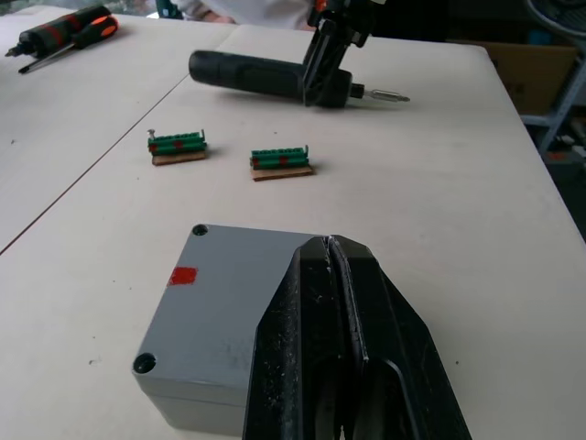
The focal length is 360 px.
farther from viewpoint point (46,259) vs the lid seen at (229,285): point (46,259)
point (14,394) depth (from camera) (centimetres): 18
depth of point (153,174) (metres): 0.30
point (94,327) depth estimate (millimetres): 203
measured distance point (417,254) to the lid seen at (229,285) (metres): 0.14
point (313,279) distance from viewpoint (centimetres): 7
